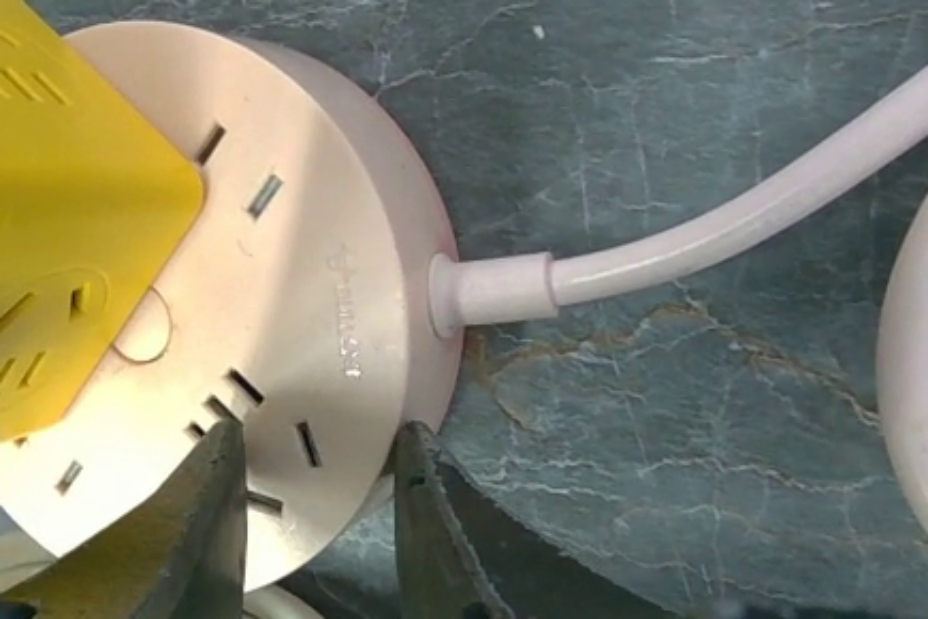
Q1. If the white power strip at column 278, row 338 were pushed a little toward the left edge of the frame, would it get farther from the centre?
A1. yes

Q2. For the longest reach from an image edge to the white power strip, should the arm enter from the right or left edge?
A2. right

